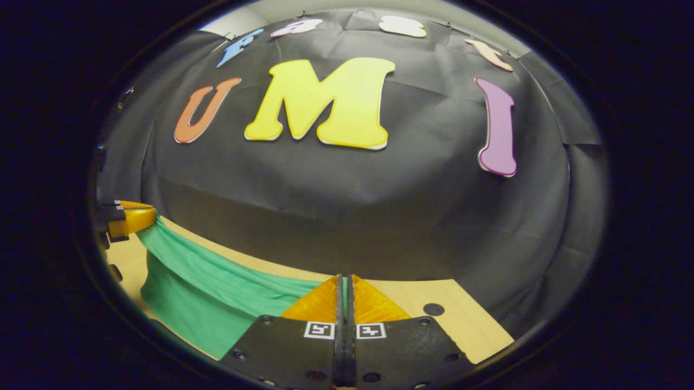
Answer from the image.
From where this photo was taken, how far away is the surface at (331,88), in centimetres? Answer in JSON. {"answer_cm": 33.1}
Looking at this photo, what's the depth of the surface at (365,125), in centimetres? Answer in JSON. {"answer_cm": 32.6}
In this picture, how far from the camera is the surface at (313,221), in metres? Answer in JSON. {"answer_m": 0.349}
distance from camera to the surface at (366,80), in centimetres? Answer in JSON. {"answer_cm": 32.2}
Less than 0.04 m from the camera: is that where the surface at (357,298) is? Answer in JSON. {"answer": false}
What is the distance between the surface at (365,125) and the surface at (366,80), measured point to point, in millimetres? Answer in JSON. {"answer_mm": 153}
